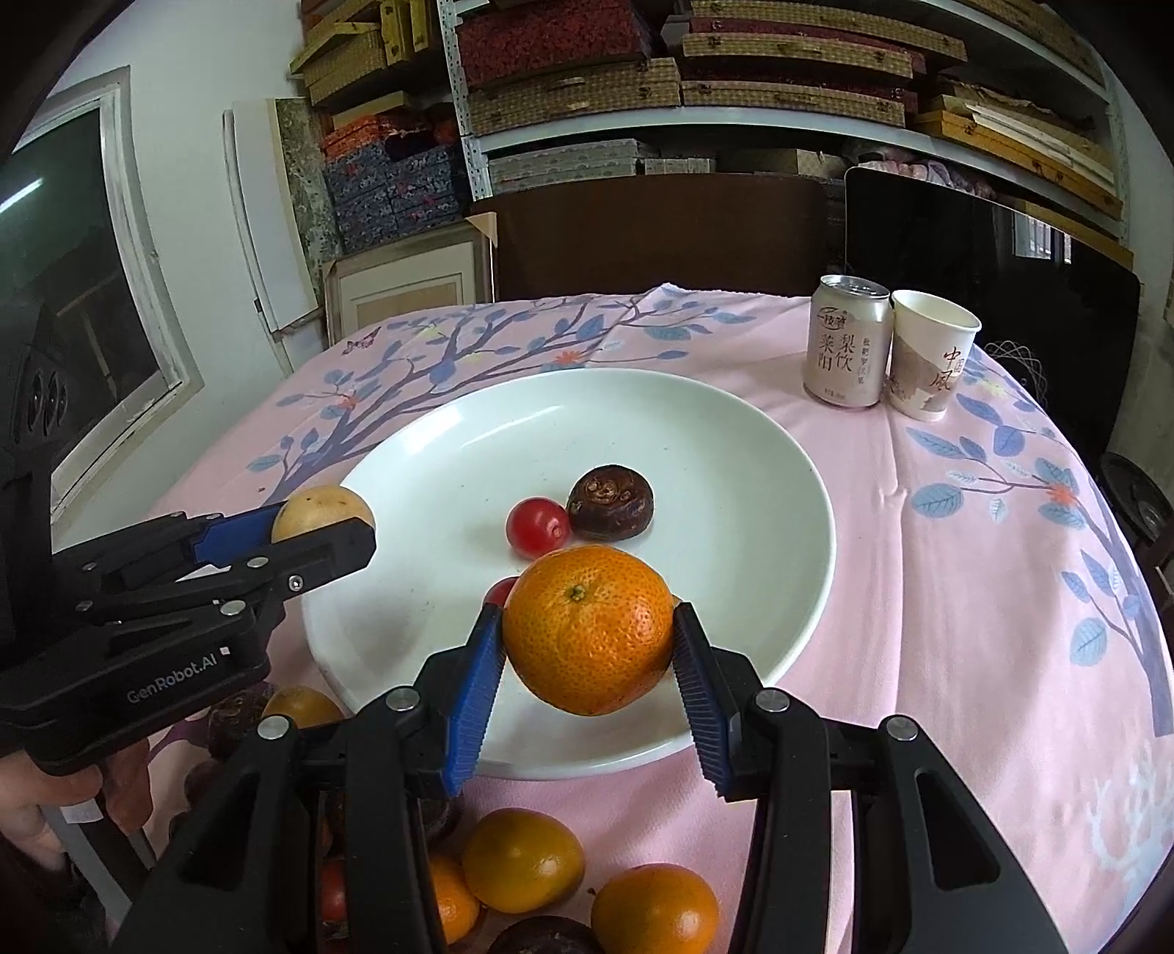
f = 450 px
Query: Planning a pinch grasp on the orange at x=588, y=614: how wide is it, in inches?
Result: 1.6 inches
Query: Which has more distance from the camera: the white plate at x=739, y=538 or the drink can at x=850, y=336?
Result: The drink can
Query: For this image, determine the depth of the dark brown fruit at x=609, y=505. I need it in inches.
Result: 8.2 inches
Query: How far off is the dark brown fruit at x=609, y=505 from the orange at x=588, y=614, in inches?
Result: 4.2 inches
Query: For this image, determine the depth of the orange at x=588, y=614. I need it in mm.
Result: 103 millimetres
